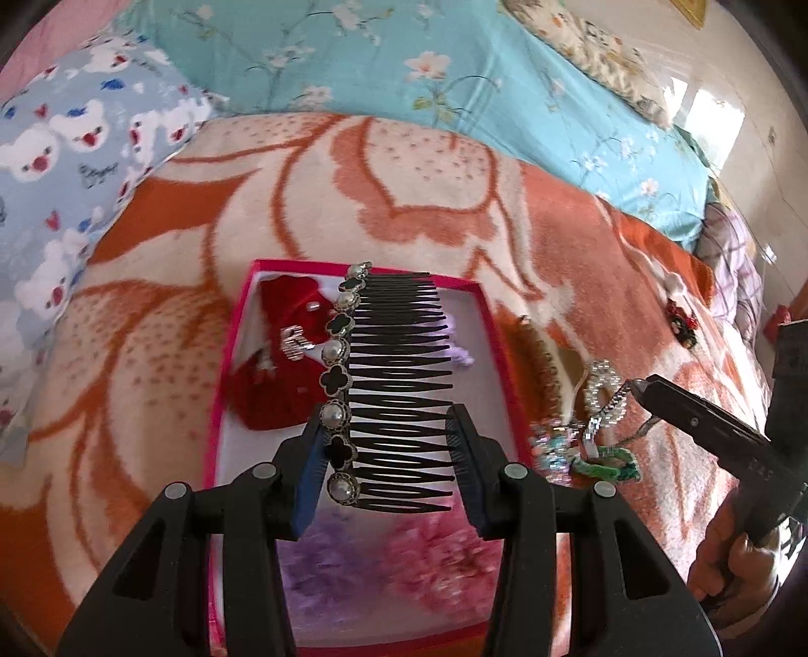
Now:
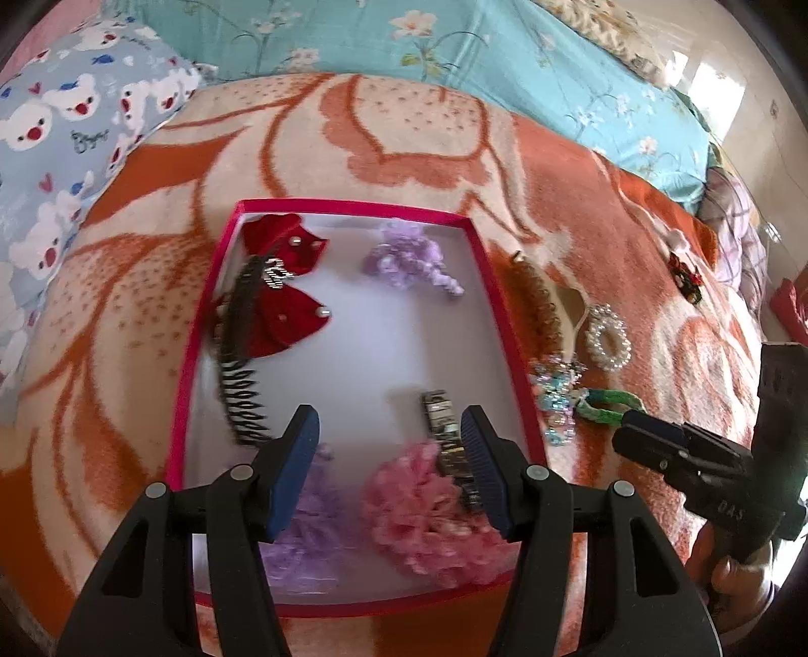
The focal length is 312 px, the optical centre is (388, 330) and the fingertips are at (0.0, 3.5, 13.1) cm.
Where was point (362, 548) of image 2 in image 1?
[381, 594]
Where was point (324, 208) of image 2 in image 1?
[340, 272]
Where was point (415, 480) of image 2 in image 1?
[427, 538]
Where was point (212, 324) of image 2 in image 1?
[234, 392]
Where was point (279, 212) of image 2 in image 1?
[295, 273]
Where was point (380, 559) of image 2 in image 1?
[396, 604]
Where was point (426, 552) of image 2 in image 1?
[438, 597]
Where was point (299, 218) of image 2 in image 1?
[316, 282]
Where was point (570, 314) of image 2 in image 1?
[570, 376]
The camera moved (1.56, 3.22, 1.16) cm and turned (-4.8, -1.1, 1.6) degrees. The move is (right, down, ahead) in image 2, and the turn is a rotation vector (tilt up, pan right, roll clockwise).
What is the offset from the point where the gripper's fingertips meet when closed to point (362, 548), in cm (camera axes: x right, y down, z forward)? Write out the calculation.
Match in image 1: (381, 594)
Lens distortion: too large to triangulate
Depth ≈ 12.4 cm
Right of the camera ≈ -1.2 cm
Down from the camera ≈ 10.6 cm
From the fingertips = (right, down, depth) − fingertips = (-1.2, 10.6, 12.4) − (0.0, 3.5, 13.1) = (-1.2, 7.1, -0.7) cm
If I closed now, would that point be between the fingertips? no
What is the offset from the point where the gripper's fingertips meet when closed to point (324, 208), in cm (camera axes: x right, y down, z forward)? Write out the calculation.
Match in image 1: (340, 272)
Lens distortion: too large to triangulate
Depth ≈ 24.7 cm
Right of the camera ≈ -5.4 cm
Down from the camera ≈ -10.3 cm
From the fingertips = (right, down, depth) − fingertips = (-5.4, -10.3, 24.7) − (0.0, 3.5, 13.1) = (-5.4, -13.8, 11.6) cm
If I closed now, would that point be between the fingertips? no
